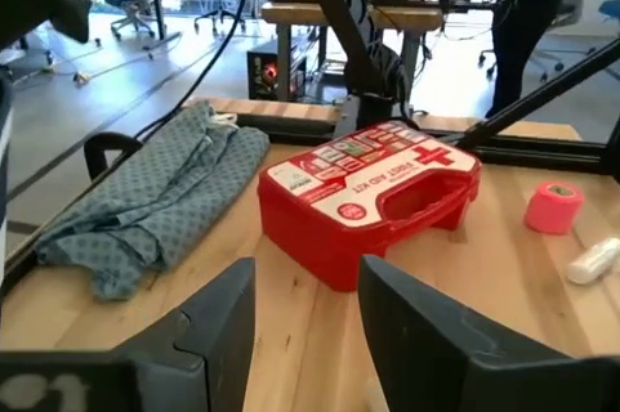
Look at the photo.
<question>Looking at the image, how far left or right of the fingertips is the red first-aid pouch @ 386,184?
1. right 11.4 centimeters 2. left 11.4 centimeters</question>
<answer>1. right 11.4 centimeters</answer>
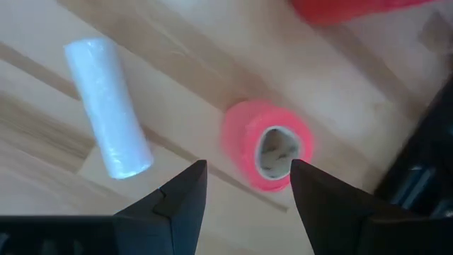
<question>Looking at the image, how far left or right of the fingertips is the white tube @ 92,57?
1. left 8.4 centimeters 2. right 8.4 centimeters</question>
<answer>1. left 8.4 centimeters</answer>
